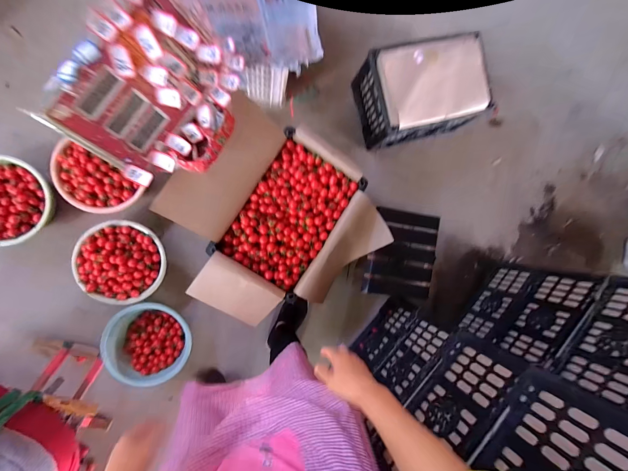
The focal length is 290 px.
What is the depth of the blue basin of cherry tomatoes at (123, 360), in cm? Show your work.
Edges: (99, 343), (192, 343)
True span: about 31.3 cm
Span in pixels = 192 - 99 = 93 px
Depth = focal length * true span / span in pixels = 290 * 31.3 / 93 = 97.6 cm
